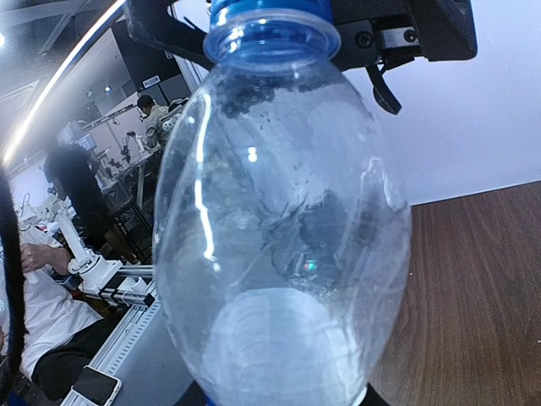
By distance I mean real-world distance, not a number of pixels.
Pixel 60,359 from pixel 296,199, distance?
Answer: 96.5 cm or so.
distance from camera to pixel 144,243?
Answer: Roughly 273.8 cm.
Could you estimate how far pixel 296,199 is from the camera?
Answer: 5.6 cm from the camera.
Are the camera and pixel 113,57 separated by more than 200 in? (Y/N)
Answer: N.
